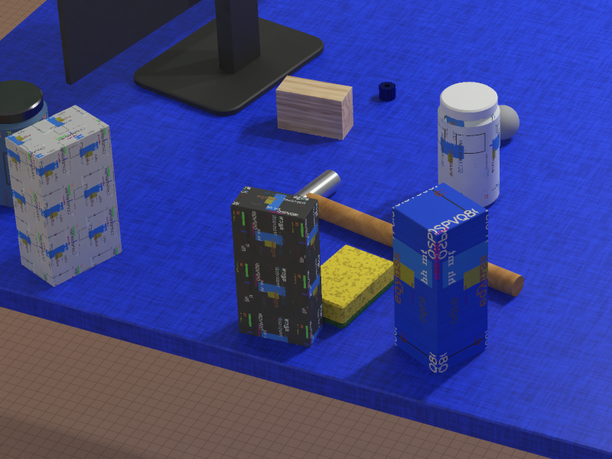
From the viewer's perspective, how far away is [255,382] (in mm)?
3718

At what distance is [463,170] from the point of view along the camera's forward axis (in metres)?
2.724

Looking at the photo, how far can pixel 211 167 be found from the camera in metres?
2.859

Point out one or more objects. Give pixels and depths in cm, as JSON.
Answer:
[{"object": "monitor", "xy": [196, 63], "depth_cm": 304.9}]

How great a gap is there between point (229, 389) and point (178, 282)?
1.061 meters

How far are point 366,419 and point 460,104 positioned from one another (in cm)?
103.8

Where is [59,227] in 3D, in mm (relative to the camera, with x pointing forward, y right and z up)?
(2631, -278, 2)

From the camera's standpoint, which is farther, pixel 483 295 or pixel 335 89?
pixel 335 89

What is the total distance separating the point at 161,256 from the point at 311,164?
256 mm

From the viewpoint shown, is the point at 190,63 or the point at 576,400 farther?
the point at 190,63

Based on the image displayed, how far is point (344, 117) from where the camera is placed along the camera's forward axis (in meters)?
2.889

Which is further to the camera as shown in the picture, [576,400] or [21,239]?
[21,239]

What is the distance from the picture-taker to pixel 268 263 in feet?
8.232

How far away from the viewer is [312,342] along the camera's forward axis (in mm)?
2557

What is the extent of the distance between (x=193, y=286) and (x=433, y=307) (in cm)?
32.8

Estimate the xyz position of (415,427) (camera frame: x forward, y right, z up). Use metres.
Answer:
(3.610, 0.169, -0.305)

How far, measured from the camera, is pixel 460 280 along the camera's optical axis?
245.8cm

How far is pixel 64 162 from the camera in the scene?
259.5 centimetres
